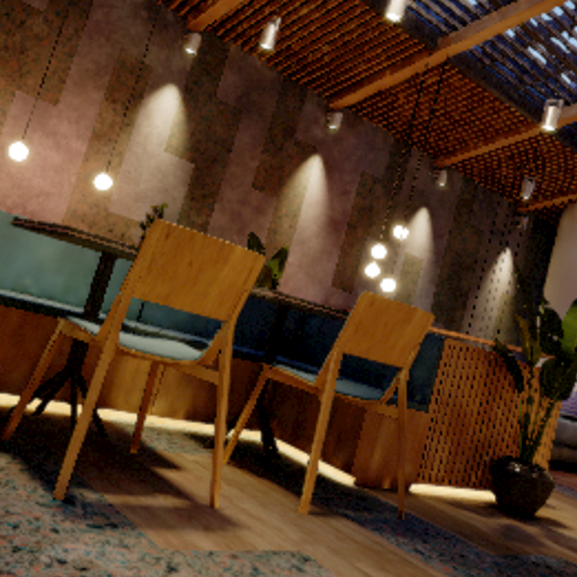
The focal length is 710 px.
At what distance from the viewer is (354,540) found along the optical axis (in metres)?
2.53

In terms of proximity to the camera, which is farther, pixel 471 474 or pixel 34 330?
pixel 471 474

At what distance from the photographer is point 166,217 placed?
957cm

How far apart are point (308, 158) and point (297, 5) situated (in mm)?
2631

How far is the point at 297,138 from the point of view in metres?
10.7

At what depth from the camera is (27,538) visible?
5.80 ft

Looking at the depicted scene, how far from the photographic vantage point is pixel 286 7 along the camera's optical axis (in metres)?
8.94

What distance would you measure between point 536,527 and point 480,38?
23.2 feet

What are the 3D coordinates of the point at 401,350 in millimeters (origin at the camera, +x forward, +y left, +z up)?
(3013, -480, -245)

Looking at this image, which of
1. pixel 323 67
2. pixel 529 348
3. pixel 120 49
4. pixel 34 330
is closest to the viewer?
pixel 34 330

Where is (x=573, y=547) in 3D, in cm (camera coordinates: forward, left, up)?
(346, -136, -120)

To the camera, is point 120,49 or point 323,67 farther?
point 323,67

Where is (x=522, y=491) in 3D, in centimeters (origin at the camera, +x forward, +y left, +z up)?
(377, -122, -103)

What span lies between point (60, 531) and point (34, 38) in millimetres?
7648

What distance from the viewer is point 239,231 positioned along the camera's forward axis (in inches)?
406

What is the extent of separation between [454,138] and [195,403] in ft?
31.1

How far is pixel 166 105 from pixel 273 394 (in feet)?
20.7

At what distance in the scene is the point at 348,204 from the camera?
37.8ft

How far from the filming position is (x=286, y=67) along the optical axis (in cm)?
1039

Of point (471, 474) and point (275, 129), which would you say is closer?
point (471, 474)

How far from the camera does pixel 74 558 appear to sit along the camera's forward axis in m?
1.73

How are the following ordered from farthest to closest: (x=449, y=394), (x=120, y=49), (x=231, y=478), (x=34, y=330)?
(x=120, y=49) > (x=449, y=394) > (x=34, y=330) > (x=231, y=478)

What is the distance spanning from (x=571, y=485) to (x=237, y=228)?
230 inches
